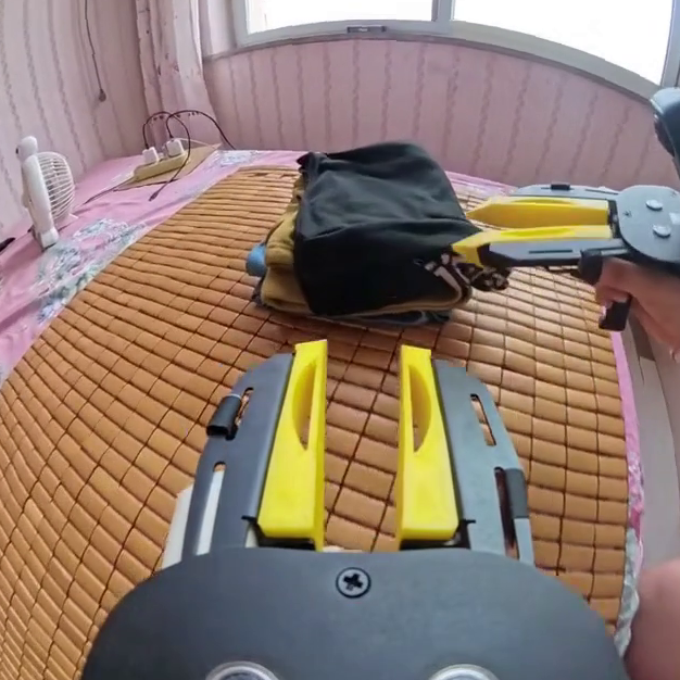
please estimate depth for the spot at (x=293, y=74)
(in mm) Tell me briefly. It's roughly 1084 millimetres from the lens.
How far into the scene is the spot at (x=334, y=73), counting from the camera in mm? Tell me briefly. Approximately 1028 millimetres.
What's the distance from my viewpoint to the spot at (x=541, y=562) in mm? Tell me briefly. Roughly 203 millimetres.
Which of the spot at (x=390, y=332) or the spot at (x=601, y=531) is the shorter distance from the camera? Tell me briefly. The spot at (x=601, y=531).
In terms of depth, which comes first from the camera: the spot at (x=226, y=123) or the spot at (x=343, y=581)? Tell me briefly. I'd say the spot at (x=343, y=581).
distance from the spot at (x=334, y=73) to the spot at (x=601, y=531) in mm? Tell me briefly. Somewhere around 1618 millimetres.
